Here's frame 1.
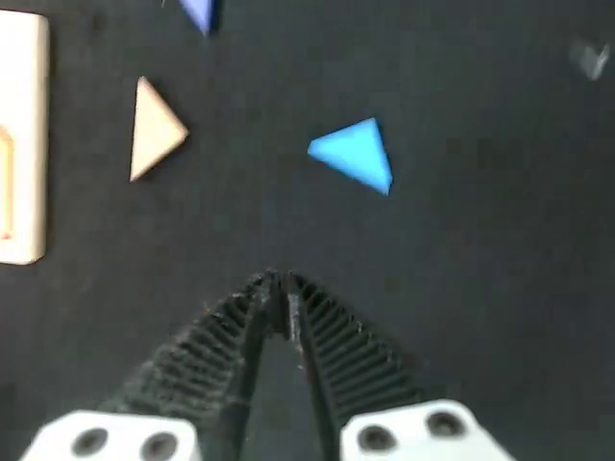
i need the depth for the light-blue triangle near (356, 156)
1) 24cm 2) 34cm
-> 1
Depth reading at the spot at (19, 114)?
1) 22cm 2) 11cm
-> 1
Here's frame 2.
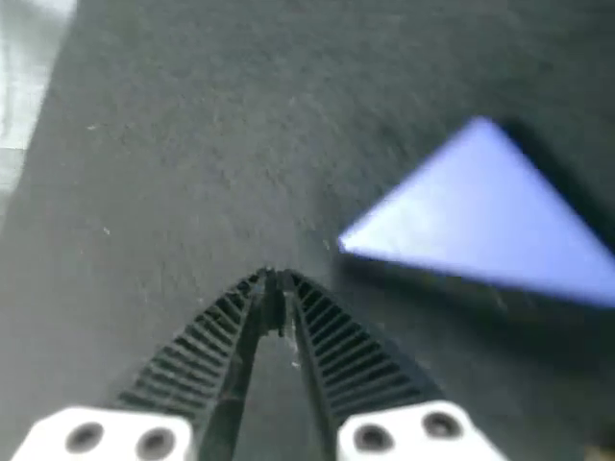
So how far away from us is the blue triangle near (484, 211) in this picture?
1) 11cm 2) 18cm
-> 1
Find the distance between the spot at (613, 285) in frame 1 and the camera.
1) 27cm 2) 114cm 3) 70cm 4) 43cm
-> 1
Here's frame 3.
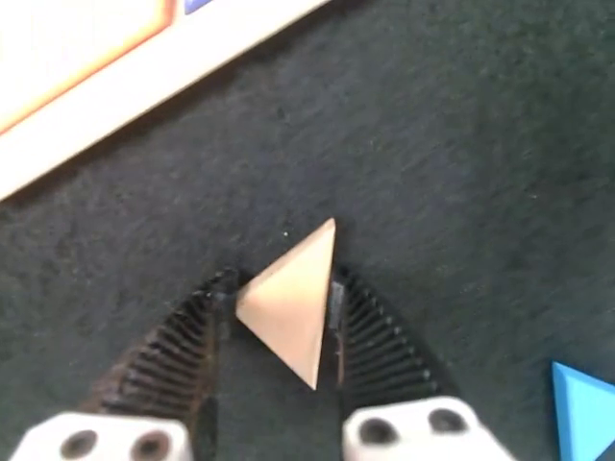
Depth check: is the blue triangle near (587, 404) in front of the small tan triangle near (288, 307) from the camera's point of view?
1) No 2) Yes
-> 1
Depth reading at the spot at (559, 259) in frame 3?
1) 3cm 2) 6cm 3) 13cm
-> 3
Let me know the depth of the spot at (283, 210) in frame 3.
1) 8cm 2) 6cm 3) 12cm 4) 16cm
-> 3
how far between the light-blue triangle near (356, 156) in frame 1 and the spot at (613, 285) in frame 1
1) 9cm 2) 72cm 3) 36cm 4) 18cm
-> 4
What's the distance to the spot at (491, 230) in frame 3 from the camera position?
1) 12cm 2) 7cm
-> 1
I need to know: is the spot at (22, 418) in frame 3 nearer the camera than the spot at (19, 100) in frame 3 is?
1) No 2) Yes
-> 1
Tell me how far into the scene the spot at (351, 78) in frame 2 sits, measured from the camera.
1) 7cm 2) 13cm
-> 2
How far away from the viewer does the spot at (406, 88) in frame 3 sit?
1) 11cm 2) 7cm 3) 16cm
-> 1
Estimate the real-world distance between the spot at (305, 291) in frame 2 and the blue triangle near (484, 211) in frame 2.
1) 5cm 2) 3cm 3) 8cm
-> 1
